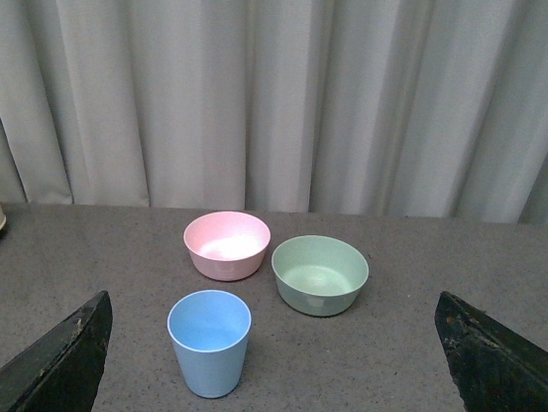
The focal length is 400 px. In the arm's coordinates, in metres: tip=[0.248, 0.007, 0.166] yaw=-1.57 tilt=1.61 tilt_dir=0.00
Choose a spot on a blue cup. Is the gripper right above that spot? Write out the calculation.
Blue cup: at (209, 322)
Where the gripper would land: below the picture
Error right in the picture ≈ -0.040 m
Error up in the picture ≈ 0.235 m
Picture right, in the arm's axes = (cos(yaw), sin(yaw)) = (cos(-1.57), sin(-1.57)) = (0.001, -1.000)
Picture up, in the arm's axes = (-sin(yaw), cos(yaw)) = (1.000, 0.001)
Move = error right · picture right + error up · picture up = -0.040 · (0.001, -1.000) + 0.235 · (1.000, 0.001) = (0.235, 0.040) m
Goal = tip + move = (0.248, 0.007) + (0.235, 0.040) = (0.483, 0.047) m
Length of the move = √(0.235² + 0.040²) = 0.238 m
Lined up (within 0.02 m)? 0.238 ≥ 0.02, so no
